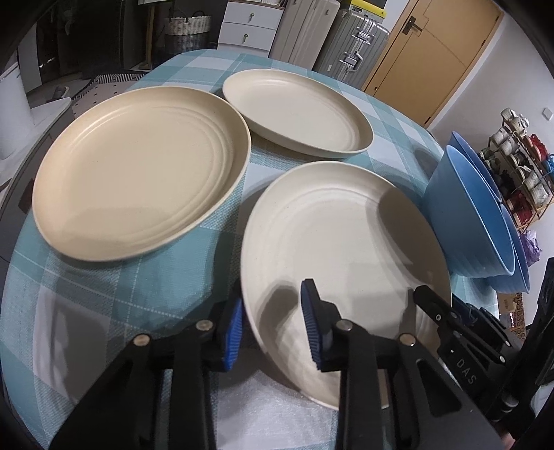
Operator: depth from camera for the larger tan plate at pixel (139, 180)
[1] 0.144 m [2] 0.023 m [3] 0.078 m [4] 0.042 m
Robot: 1
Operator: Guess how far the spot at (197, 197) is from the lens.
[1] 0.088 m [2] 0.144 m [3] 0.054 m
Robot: 2
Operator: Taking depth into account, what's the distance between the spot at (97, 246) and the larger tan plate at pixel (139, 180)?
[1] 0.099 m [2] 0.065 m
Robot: 2
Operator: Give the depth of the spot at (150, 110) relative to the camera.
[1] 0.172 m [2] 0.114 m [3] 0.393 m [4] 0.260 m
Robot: 1
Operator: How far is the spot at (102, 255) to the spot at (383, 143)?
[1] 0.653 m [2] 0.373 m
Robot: 2
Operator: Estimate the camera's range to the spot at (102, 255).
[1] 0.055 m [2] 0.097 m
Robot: 2
